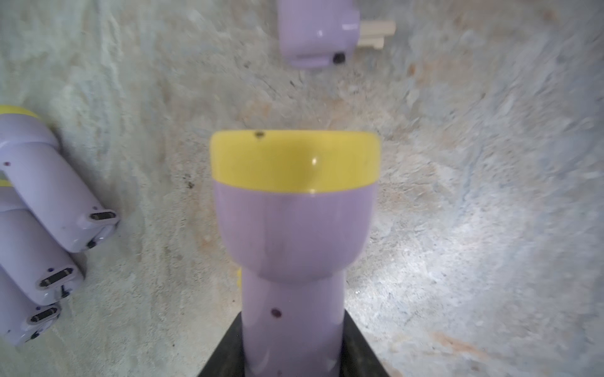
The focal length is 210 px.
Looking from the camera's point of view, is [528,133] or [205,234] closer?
[528,133]

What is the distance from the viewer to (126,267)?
18.9cm

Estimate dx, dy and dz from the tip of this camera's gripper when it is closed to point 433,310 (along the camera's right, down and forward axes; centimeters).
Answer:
(8.1, 1.1, 2.7)

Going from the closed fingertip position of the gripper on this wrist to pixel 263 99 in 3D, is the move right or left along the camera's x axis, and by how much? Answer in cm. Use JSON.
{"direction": "left", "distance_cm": 1.9}

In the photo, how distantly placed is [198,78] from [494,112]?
168 mm

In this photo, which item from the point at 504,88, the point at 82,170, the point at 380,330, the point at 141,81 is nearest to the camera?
the point at 504,88

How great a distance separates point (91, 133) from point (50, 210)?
0.063 m

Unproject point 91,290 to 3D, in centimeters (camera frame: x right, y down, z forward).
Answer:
(-20.1, 8.6, 21.0)

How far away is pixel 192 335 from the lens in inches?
7.05

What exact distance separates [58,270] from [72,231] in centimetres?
5.9

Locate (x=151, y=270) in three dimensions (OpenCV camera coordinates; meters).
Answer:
(-0.122, 0.057, 0.181)

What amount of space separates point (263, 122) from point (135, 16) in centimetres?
11.9

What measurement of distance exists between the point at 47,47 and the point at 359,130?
26.1 centimetres

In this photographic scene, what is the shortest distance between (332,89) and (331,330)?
110 mm

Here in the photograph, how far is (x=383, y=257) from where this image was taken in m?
0.125

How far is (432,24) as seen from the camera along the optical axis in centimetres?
10.1

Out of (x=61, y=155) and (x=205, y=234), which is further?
(x=61, y=155)

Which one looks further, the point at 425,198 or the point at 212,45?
the point at 212,45

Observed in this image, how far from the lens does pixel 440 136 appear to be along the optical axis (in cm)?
10.7

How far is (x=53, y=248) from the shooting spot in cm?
18.9

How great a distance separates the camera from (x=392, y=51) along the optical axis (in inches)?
4.23

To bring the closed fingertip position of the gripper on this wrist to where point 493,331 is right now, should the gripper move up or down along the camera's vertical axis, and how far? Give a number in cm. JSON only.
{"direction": "down", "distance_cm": 1.8}

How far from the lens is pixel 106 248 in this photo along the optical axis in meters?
0.193

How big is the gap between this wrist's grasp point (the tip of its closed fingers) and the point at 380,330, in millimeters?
71

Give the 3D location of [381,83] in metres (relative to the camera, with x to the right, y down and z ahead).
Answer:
(0.046, -0.057, 0.111)

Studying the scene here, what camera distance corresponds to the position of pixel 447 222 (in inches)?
4.45

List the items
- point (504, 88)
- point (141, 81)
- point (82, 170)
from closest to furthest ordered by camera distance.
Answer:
point (504, 88) < point (141, 81) < point (82, 170)
